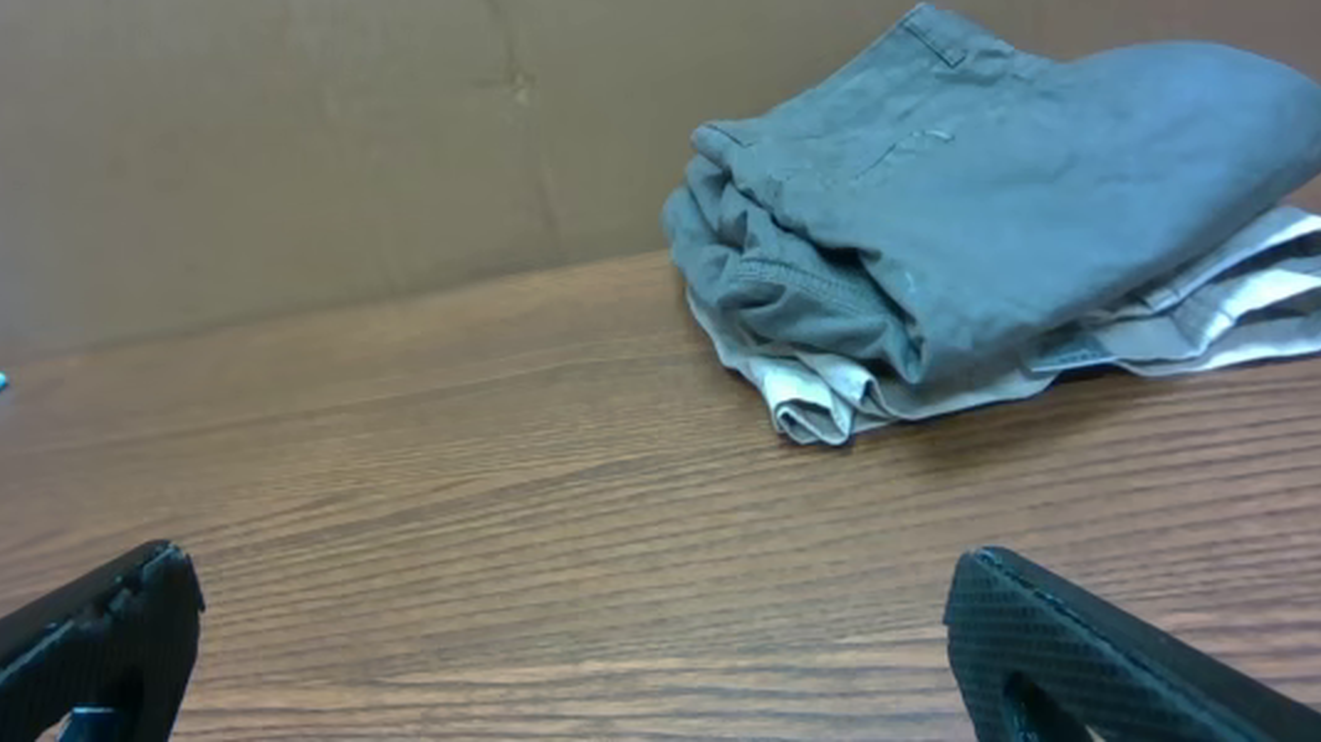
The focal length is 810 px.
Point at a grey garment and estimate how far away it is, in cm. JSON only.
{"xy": [1003, 174], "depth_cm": 39.7}
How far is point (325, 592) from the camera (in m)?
0.374
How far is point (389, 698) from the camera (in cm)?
31.2
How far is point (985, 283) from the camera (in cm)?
33.7
